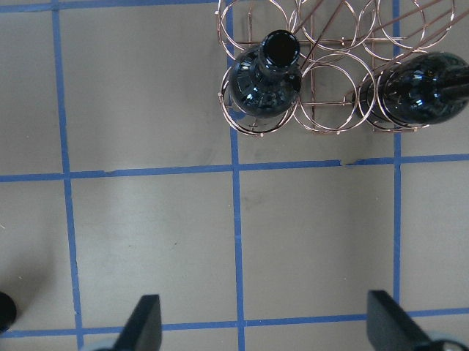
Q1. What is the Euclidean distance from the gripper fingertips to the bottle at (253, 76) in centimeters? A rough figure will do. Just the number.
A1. 20

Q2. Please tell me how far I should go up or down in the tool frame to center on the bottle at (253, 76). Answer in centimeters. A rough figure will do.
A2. up: 13

